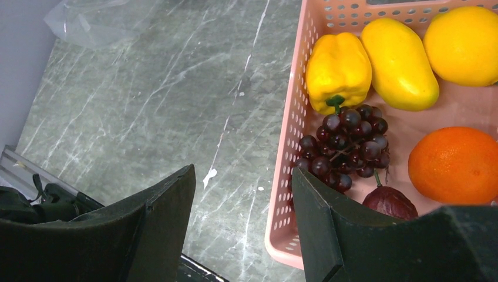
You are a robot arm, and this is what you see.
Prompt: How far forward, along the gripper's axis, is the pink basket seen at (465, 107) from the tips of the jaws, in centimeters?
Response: Estimated 12.6 centimeters.

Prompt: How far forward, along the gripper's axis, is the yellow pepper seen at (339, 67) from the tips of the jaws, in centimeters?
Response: Estimated 15.0 centimeters.

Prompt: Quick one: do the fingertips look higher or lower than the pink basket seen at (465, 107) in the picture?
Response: In the picture, the fingertips appear lower than the pink basket seen at (465, 107).

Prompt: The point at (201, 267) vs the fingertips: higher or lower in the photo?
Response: The point at (201, 267) is lower in the photo.

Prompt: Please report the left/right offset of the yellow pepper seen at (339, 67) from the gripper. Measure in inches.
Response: About 3.8 inches right.

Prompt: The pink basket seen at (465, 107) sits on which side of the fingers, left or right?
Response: It's right for the pink basket seen at (465, 107).

